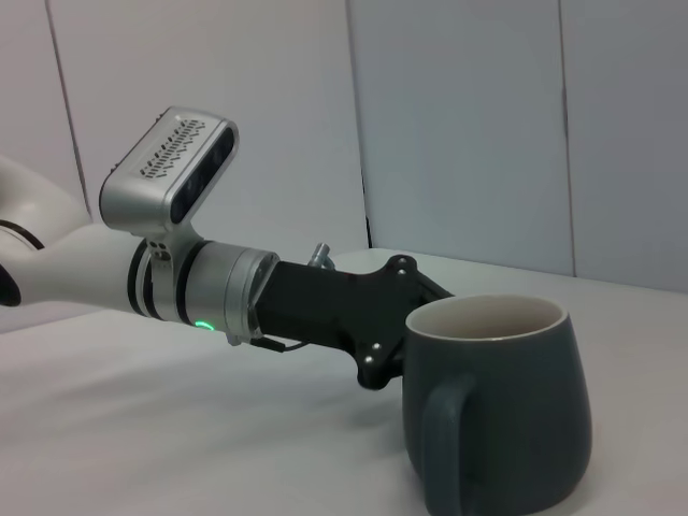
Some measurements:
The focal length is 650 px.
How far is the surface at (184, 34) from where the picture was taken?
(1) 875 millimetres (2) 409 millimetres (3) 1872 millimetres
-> 1
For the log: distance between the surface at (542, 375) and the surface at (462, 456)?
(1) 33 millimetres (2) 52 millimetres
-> 2
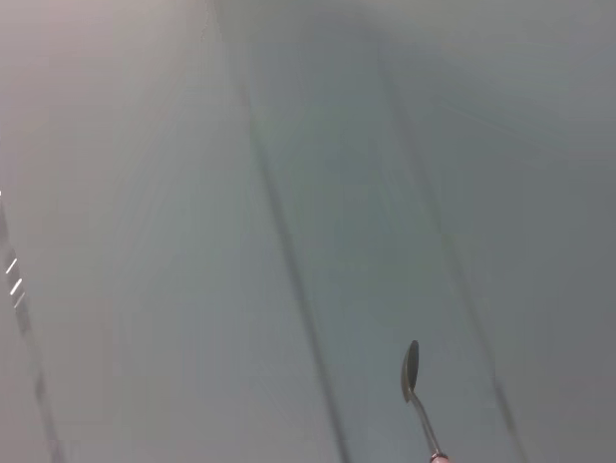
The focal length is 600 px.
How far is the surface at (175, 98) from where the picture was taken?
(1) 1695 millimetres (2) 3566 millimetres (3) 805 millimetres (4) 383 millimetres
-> 3
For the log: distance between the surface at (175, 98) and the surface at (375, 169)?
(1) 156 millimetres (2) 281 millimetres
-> 2
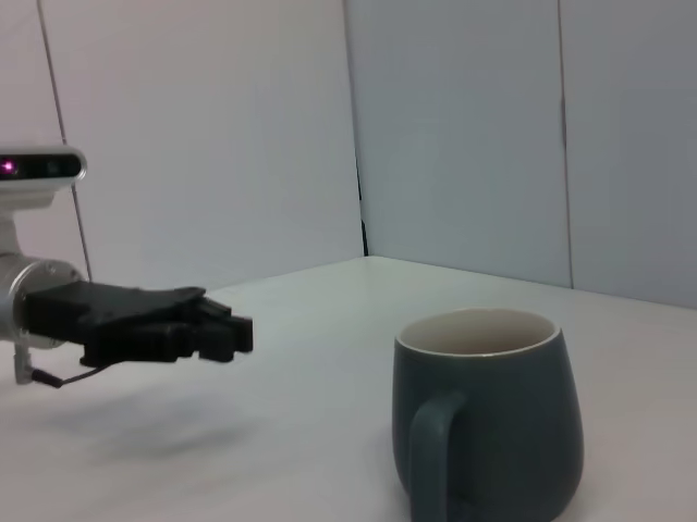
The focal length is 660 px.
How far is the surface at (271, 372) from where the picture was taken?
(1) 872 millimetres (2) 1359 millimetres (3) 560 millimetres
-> 3
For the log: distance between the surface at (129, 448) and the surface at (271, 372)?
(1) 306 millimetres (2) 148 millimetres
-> 2
